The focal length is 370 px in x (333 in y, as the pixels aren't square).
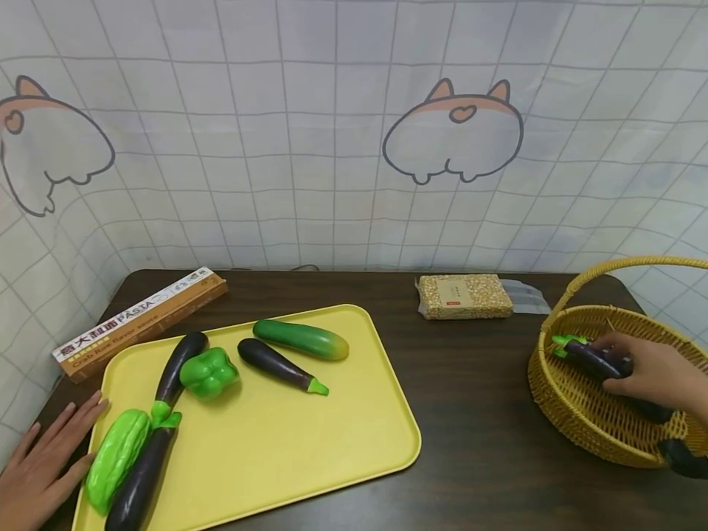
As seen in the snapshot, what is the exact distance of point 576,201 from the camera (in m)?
0.640

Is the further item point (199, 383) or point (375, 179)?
point (375, 179)

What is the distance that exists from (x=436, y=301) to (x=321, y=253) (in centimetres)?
26.0

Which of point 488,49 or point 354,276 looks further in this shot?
point 354,276

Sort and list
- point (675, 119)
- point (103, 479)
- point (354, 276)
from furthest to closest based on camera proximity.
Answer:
point (354, 276) > point (675, 119) > point (103, 479)

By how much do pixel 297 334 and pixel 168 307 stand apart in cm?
23.6

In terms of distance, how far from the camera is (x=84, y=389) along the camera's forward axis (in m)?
0.566

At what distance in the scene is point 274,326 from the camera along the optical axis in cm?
62.6

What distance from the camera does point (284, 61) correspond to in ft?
1.546

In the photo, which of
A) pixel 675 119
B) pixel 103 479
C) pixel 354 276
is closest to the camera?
pixel 103 479

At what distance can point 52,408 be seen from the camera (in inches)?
21.28

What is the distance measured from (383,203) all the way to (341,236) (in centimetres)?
11.7

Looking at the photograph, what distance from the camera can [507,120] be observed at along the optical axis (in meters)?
0.531

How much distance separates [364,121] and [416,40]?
12.8cm

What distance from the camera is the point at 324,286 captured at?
742mm

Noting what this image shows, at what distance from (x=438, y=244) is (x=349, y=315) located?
0.242m

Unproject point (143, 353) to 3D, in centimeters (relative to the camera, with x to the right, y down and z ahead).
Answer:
(-34.4, 15.9, 59.6)

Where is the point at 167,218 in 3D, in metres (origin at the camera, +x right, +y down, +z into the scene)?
(-0.339, -0.095, 0.664)

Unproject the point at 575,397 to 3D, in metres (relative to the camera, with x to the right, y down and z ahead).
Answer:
(0.338, 0.224, 0.560)

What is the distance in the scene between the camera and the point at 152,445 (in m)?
0.480

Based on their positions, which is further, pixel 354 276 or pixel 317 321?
pixel 354 276

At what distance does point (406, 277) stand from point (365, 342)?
0.233m

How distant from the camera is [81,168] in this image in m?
0.568
